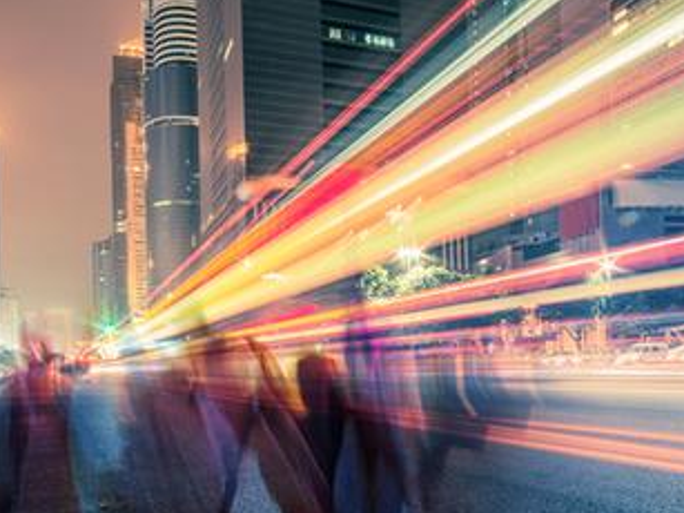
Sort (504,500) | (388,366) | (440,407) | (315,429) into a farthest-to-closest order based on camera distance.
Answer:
1. (388,366)
2. (440,407)
3. (315,429)
4. (504,500)

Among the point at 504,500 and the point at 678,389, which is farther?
the point at 678,389

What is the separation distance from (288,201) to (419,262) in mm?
25642

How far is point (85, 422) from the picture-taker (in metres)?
15.6

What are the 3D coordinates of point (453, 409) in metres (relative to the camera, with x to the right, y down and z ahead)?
(2.61, 3.63, 16.74)

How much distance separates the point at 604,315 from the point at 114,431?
33.3 m

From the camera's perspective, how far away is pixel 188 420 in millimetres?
15598

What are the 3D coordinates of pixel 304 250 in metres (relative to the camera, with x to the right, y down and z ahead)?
(-1.45, -0.17, 26.25)

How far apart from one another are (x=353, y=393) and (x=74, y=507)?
1327 centimetres

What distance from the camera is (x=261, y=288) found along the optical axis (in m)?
26.5

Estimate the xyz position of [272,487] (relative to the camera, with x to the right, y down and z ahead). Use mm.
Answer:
(-754, 2493, 7505)

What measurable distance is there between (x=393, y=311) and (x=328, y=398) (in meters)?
29.2

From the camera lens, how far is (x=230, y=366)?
1068 inches

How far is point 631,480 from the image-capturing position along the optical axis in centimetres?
745

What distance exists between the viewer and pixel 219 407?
19053 mm

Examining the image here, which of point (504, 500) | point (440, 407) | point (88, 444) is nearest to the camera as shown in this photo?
point (504, 500)

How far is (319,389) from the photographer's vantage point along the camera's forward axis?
7613 millimetres

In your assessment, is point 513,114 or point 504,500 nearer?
point 504,500

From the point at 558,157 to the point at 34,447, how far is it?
6825 cm

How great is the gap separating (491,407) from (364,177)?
1051 cm

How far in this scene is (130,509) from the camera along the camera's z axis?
654 centimetres

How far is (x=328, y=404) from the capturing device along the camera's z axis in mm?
7647

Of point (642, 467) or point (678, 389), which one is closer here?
point (642, 467)
